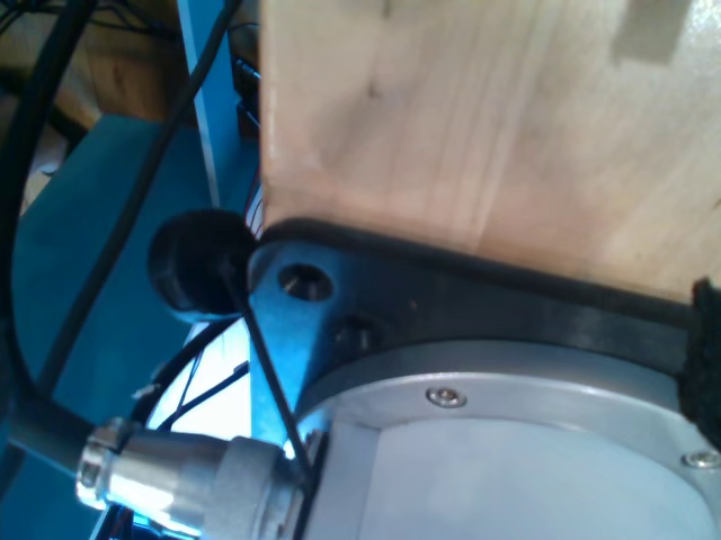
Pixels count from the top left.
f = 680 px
**Question:** How much more distant than point (x=582, y=502) is point (x=157, y=57)?
**Answer:** 42.4 inches.

**Question:** Point (x=331, y=246): less than 2 inches from camera?
**Answer:** No.

**Question:** If you measured from the camera, would point (x=293, y=432) or point (x=643, y=172) be closer?
**Answer:** Point (x=643, y=172).

**Question:** In this image, is point (x=117, y=65) over 80 inches away from the camera?
**Answer:** No.

